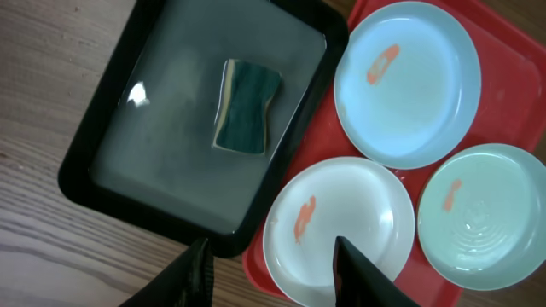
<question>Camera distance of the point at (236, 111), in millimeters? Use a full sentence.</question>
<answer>The point at (236, 111) sits 272 millimeters from the camera.</answer>
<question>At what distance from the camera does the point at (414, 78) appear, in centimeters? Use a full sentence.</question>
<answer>The estimated depth of the point at (414, 78) from the camera is 33 centimeters.</answer>
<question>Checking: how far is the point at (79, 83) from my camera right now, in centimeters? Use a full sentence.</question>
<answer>Measured from the camera, the point at (79, 83) is 27 centimeters away.</answer>
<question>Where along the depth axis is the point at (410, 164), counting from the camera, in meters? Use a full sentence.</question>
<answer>Looking through the camera, the point at (410, 164) is about 0.33 meters away.</answer>
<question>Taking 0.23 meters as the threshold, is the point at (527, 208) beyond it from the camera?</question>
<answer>yes</answer>
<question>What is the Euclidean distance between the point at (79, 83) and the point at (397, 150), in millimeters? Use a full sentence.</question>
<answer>A straight line from the point at (79, 83) to the point at (397, 150) would be 353 millimeters long.</answer>
